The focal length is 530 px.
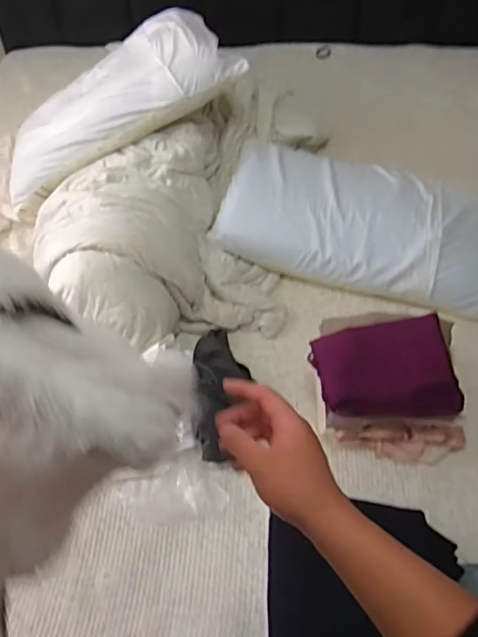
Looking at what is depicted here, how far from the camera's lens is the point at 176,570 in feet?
3.068

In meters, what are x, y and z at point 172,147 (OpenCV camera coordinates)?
(-0.177, -0.438, 1.340)

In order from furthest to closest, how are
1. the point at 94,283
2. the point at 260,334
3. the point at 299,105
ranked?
the point at 299,105 > the point at 260,334 > the point at 94,283

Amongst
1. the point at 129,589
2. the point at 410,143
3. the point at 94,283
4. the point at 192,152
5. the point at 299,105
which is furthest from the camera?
the point at 410,143

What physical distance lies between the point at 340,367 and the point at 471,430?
32.5 centimetres

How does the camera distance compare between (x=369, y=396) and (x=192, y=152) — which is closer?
(x=369, y=396)

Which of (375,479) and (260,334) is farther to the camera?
(260,334)

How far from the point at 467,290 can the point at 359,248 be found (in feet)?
0.952

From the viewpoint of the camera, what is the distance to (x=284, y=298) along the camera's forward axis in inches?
51.68

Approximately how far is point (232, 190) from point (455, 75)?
1061 mm

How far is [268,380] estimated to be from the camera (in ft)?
3.877

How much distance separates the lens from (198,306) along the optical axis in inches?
47.07

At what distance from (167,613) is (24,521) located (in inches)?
25.38

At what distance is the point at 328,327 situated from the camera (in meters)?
1.113

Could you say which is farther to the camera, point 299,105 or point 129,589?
point 299,105

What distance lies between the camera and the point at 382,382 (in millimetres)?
991

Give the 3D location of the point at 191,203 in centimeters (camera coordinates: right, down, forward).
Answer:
(-12.4, -28.5, 130.2)

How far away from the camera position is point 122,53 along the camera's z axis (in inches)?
55.79

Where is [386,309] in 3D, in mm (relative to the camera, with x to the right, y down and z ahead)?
(342, -22, 1310)

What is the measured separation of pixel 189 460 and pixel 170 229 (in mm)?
513

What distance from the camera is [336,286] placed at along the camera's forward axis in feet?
4.312

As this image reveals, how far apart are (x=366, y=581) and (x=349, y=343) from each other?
622 millimetres

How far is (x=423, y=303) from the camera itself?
1.277 meters
